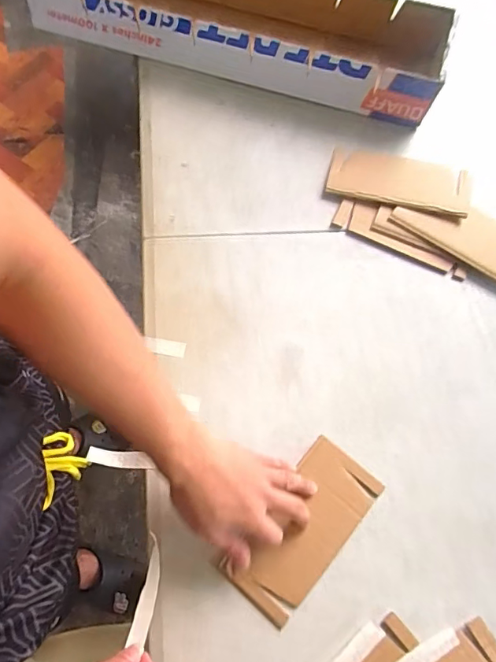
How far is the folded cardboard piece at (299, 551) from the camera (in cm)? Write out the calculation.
Opposite edges: (356, 461), (247, 599)
True size: about 18.5 cm
Size in pixels = sqrt((356 - 247)^2 + (599 - 461)^2) = 176 px
Focal length: about 480 px
Depth = focal length * true size / size in pixels = 480 * 18.5 / 176 = 50.5 cm
